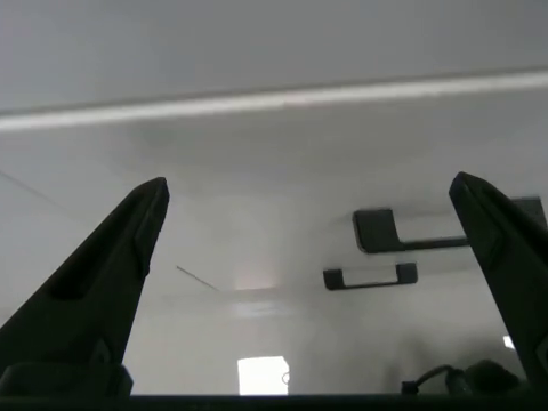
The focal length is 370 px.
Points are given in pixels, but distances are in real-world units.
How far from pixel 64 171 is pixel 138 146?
3.7 centimetres

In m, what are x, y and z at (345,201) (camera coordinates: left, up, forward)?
(-0.036, 0.002, 0.191)

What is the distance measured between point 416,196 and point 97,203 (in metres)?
0.16

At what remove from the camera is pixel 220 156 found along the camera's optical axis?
0.14m

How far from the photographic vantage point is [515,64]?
0.362ft

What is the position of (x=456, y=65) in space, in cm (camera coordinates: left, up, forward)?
(-5.5, 4.2, 11.2)

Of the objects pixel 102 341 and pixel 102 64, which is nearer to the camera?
pixel 102 341

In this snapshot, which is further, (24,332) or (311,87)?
(311,87)

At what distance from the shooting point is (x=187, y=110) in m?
0.12

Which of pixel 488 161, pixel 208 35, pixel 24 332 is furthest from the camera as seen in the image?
pixel 488 161

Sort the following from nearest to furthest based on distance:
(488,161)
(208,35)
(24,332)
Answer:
(24,332), (208,35), (488,161)

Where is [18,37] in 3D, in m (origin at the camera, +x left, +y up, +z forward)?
(0.065, 0.043, 0.096)

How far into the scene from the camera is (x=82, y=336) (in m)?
0.07

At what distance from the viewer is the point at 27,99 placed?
0.11 meters

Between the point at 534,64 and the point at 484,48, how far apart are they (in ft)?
0.06

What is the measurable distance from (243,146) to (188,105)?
27 mm

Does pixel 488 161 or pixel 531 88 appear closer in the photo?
pixel 531 88

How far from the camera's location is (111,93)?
0.11m

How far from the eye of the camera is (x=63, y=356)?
70 millimetres

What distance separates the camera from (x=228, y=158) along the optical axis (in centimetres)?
14.3

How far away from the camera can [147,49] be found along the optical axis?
0.10m

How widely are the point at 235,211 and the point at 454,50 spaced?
0.12 m

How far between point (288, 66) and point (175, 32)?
0.03 meters
